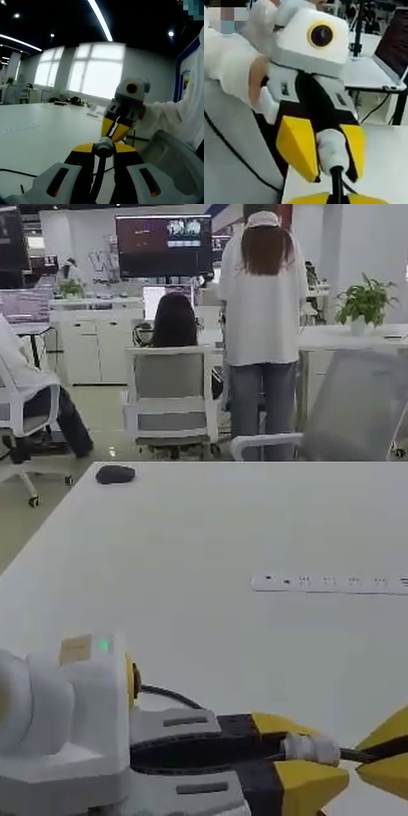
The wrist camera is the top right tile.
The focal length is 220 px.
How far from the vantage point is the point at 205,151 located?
0.898 ft

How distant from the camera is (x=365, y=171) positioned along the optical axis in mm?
471

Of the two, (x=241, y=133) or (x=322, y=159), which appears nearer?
(x=322, y=159)

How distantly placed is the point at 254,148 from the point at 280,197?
11.7cm

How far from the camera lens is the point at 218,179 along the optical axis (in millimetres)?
282

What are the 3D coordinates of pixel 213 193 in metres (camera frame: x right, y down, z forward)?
(-0.131, 0.124, 0.266)

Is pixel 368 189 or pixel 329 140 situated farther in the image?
pixel 368 189

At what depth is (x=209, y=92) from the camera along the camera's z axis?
0.30 metres

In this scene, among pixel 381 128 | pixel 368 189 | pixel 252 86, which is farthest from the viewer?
pixel 381 128

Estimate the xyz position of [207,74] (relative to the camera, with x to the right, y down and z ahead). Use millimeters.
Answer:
(-147, -39, 301)

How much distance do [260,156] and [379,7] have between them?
452.5 centimetres

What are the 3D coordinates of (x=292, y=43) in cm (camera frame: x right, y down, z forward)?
(-1.3, -5.5, 20.2)

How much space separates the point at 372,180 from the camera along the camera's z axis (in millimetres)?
442

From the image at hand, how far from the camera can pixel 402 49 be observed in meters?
0.61

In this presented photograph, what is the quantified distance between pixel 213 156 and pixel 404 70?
1.680 feet

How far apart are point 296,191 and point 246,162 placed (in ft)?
0.41

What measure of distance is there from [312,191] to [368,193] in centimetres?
11.2

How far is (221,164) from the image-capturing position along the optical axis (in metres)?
0.29

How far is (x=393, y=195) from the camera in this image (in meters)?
0.40

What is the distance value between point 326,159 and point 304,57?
106 millimetres

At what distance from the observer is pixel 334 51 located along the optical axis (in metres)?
0.21

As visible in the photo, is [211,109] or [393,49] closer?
[211,109]

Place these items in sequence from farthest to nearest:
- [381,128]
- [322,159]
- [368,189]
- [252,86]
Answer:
[381,128] → [368,189] → [252,86] → [322,159]
